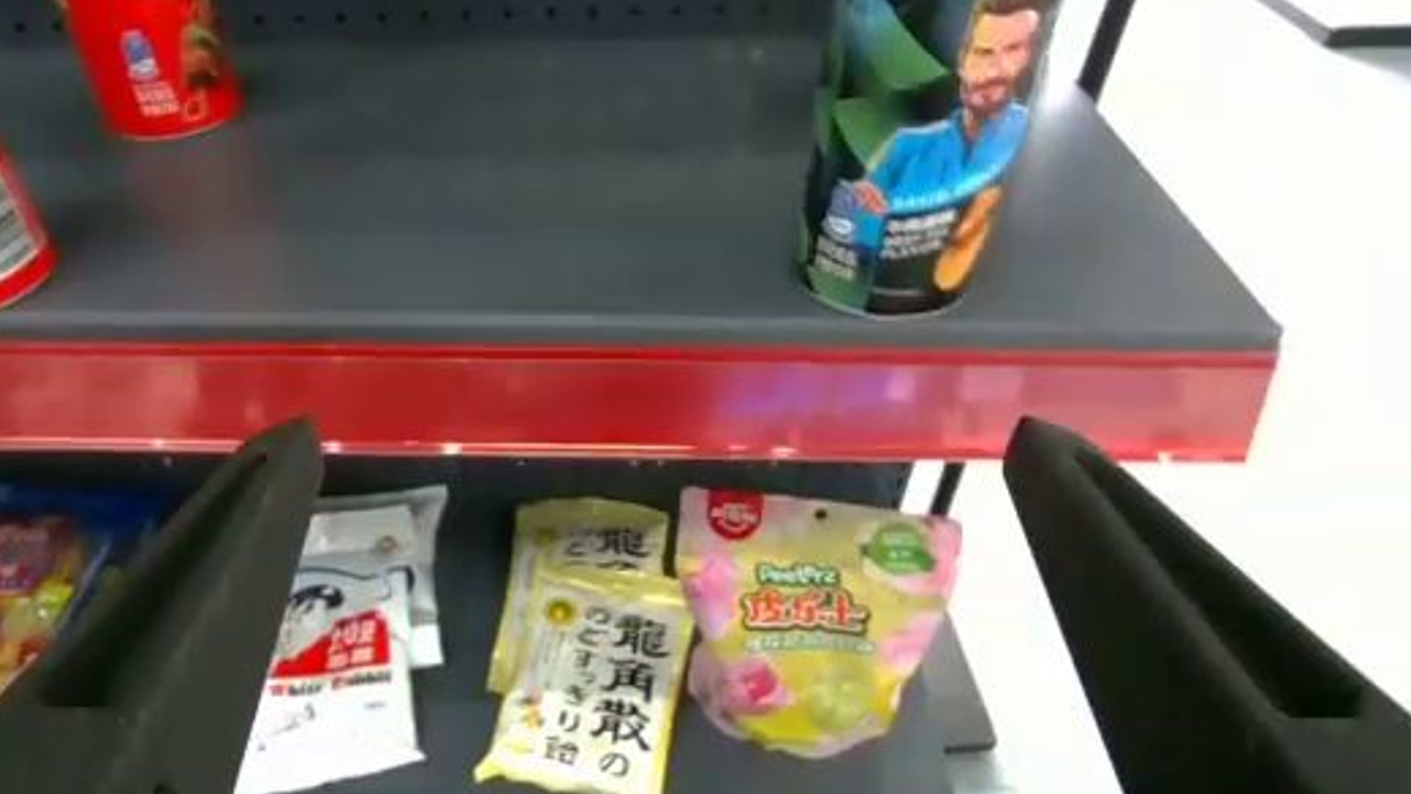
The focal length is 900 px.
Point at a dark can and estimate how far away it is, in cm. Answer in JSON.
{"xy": [933, 47], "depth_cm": 25.3}
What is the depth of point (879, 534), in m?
0.55
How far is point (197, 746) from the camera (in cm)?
8.6
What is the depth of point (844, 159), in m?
0.29
